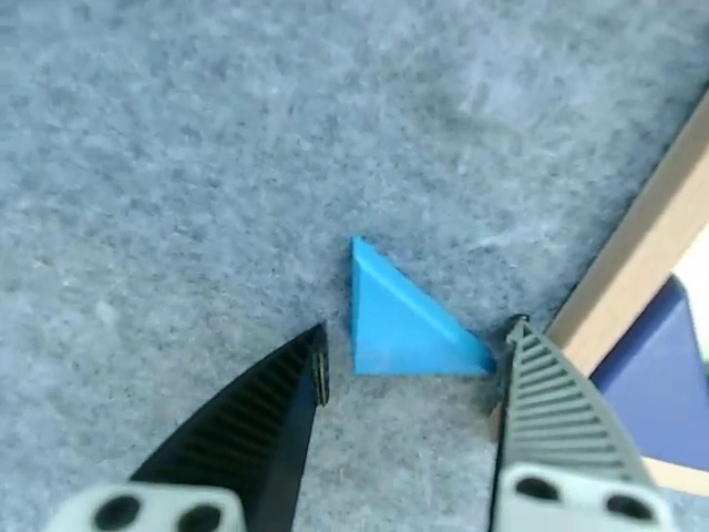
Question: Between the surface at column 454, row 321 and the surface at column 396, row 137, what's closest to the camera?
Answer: the surface at column 396, row 137

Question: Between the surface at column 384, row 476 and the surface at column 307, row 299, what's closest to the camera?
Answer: the surface at column 307, row 299

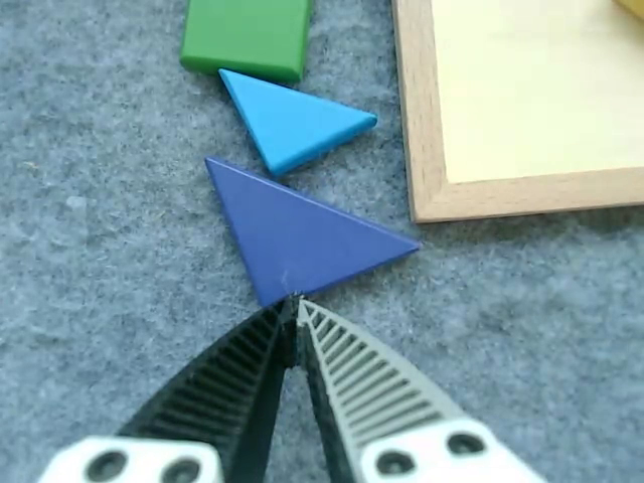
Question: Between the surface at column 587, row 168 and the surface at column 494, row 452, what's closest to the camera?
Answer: the surface at column 494, row 452

